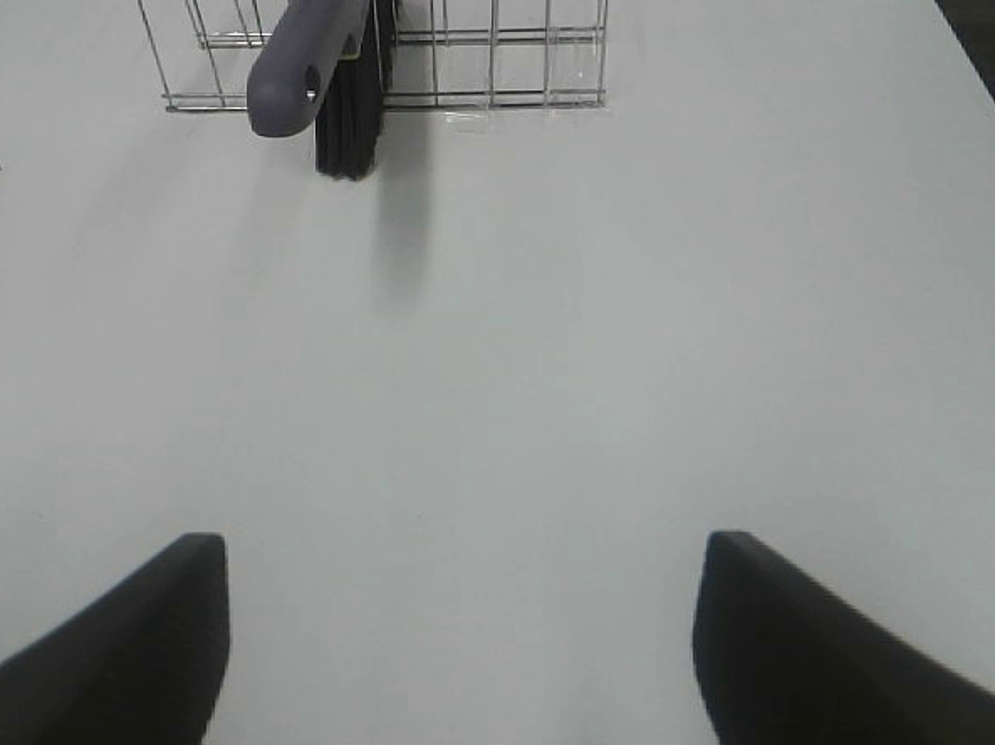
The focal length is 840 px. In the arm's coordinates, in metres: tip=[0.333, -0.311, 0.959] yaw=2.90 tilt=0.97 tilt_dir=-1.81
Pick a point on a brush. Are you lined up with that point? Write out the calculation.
Brush: pixel (319, 57)
Where the gripper would land if lowered straight down: below the image
Gap right in the image ≈ -0.058 m
Gap up in the image ≈ 0.286 m
Image right, in the arm's axes = (cos(yaw), sin(yaw)) = (cos(2.90), sin(2.90)) = (-0.971, 0.239)
Image up, in the arm's axes = (-sin(yaw), cos(yaw)) = (-0.239, -0.971)
Move = gap right * image right + gap up * image up = -0.058 * (-0.971, 0.239) + 0.286 * (-0.239, -0.971) = (-0.012, -0.292) m
New position = tip + move = (0.333, -0.311) + (-0.012, -0.292) = (0.321, -0.603) m
Length of the move = sqrt((-0.012)^2 + (-0.292)^2) = 0.292 m
Lined up (within 0.02 m)? 0.292 >= 0.02, so no
